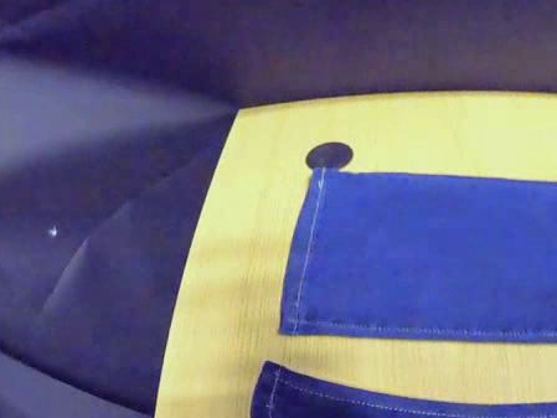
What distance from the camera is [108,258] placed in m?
0.541

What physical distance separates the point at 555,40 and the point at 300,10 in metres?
0.286

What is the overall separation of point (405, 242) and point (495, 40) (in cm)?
29.1

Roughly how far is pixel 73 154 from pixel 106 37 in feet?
0.546

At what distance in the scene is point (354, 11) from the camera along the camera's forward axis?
355 millimetres

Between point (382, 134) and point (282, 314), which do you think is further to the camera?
point (382, 134)

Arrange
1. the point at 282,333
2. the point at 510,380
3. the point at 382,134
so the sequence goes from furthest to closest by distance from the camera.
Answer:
the point at 382,134 → the point at 282,333 → the point at 510,380

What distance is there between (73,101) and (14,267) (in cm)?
26.7

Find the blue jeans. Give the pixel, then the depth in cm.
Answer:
(547, 258), 26.2 cm

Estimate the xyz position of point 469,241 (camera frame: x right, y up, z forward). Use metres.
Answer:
(0.155, -0.027, 0.296)

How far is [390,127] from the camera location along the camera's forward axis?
0.427 m

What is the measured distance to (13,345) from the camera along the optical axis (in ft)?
1.649

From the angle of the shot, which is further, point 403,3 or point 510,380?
point 403,3

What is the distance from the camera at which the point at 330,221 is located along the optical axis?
34.7 cm

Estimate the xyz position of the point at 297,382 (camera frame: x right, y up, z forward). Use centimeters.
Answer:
(1.0, -13.4, 24.8)

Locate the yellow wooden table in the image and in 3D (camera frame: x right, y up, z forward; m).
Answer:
(211, 333), at (-0.055, -0.108, 0.295)

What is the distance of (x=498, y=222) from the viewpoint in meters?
0.300

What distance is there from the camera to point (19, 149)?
0.400 metres

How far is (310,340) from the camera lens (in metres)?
0.270
